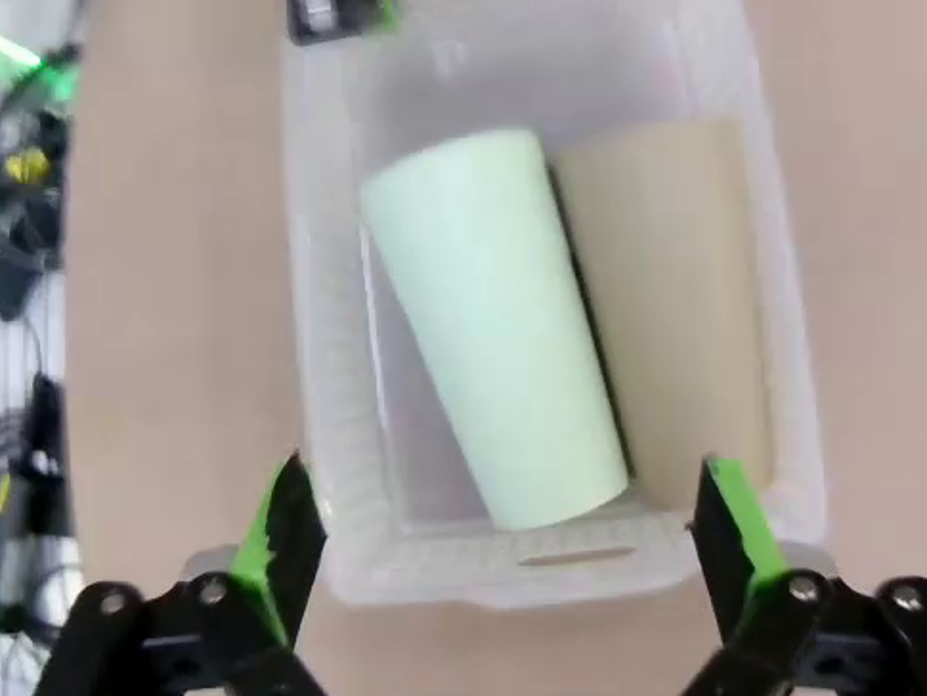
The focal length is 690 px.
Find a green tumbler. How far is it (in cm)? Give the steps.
Pixel: (488, 322)
Opposite edges: (442, 144), (546, 524)
Size in pixels = √((546 − 442)² + (524 − 144)²) = 394 px
Physical size ≈ 15.4 cm
Distance = focal length × physical size / size in pixels = 690 × 15.4 / 394 = 27.0 cm
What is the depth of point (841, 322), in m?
0.331
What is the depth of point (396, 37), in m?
0.380
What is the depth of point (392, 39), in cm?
38.0
